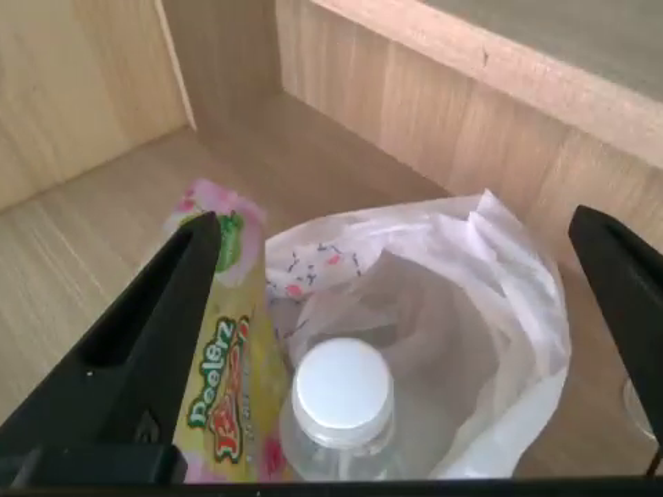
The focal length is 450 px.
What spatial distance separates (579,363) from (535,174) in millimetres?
158

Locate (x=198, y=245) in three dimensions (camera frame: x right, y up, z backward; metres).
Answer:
(-0.031, 0.001, -0.107)

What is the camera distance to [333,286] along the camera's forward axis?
1.186 feet

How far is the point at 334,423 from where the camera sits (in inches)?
5.96

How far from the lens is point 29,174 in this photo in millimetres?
469

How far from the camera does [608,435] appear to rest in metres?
0.31

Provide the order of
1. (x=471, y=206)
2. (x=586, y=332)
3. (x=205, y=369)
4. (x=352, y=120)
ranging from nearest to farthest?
1. (x=205, y=369)
2. (x=471, y=206)
3. (x=586, y=332)
4. (x=352, y=120)

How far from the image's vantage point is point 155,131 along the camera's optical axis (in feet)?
1.64

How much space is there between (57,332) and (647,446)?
450 mm

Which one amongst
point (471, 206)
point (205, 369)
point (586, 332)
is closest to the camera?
point (205, 369)

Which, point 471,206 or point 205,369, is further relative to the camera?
point 471,206

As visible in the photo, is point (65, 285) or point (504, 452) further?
point (65, 285)

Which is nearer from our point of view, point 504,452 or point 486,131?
point 504,452

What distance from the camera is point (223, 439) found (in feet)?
0.71

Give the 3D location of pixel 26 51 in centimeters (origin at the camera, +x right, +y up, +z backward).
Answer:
(-28.1, 18.3, -42.9)

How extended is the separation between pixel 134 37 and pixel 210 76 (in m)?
0.09

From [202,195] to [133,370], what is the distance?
0.555 ft

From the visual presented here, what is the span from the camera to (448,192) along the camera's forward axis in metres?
0.44

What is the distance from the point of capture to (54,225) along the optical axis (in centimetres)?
43.0

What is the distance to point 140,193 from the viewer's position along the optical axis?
449 millimetres

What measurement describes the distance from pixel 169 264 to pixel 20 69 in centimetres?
45.5

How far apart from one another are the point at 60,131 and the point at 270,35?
254mm

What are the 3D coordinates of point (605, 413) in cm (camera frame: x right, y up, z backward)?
(20.3, -12.3, -32.0)
